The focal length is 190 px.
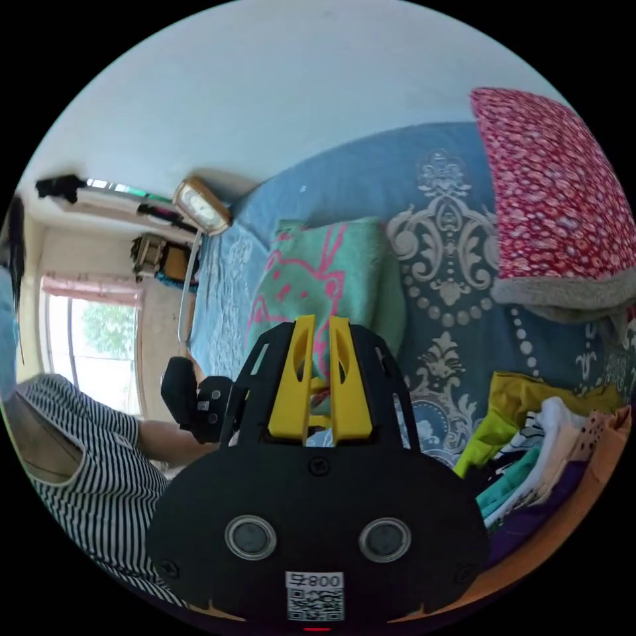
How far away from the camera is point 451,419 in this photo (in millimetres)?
292

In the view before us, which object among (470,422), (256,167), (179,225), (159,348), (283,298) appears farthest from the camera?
(159,348)

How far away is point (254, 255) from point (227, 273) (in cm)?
32.6

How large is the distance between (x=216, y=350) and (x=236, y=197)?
1066 millimetres

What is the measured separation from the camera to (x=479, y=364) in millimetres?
273

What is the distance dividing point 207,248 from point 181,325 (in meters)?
0.731

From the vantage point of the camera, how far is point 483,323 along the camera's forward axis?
274mm

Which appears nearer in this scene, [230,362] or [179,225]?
[230,362]

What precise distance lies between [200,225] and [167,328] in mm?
3373

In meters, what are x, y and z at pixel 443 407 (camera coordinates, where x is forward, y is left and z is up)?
(0.308, -0.252, -0.173)

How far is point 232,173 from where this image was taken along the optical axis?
79.0 centimetres

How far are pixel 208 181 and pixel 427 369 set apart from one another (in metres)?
1.484

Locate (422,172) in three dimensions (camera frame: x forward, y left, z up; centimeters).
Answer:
(34.4, -26.5, 39.0)

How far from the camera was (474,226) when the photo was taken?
28.2 cm

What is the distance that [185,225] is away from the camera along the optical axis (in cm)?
136.3

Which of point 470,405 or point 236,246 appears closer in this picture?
point 470,405

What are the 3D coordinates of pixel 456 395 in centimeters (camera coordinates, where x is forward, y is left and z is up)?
(29.4, -27.2, -14.6)

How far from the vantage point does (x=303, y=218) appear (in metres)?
0.607

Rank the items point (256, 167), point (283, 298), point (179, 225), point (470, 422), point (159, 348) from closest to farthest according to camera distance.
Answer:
point (470, 422)
point (283, 298)
point (256, 167)
point (179, 225)
point (159, 348)

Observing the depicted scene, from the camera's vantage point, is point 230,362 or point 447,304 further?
point 230,362

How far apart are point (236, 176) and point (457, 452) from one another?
148.8 cm

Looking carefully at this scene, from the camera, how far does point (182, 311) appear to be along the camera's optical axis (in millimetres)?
1380

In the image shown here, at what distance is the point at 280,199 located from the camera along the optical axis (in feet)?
2.356
